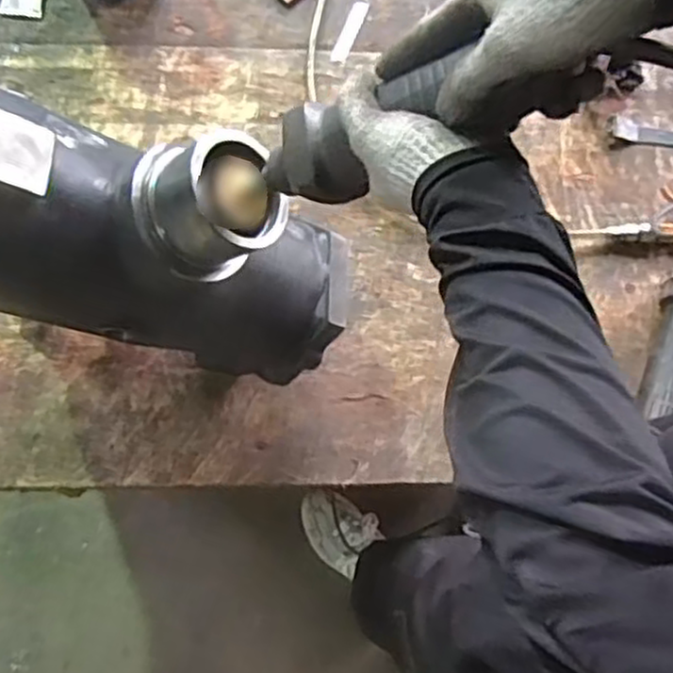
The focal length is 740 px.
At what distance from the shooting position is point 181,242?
593mm

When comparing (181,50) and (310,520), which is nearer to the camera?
(181,50)

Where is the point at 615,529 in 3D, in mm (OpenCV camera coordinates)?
(110, 76, 293)

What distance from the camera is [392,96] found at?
45.4 centimetres

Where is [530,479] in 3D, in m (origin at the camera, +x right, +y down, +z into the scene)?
(0.081, 0.060, 0.311)

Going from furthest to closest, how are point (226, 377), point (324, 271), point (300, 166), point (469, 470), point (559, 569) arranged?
1. point (226, 377)
2. point (324, 271)
3. point (300, 166)
4. point (469, 470)
5. point (559, 569)

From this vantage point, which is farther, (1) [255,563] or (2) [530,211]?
(1) [255,563]

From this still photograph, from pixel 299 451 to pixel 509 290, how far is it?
52.0 centimetres

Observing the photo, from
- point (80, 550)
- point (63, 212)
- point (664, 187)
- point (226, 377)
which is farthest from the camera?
point (80, 550)

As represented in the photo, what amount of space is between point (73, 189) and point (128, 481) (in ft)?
1.209

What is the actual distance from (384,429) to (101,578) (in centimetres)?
65.1

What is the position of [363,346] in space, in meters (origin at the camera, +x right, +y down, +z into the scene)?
(0.032, 0.012, 0.887)

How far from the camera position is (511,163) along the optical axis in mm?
414

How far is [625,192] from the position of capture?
0.961 meters

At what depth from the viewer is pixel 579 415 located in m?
0.328

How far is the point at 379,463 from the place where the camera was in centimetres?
85.5

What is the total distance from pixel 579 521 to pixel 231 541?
107.3 centimetres

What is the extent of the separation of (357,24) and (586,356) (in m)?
0.781

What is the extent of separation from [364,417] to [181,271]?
0.339 m

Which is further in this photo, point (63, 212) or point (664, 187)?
point (664, 187)

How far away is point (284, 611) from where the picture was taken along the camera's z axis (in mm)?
1270

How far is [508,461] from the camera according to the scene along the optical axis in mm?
323

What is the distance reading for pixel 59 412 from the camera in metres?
0.833
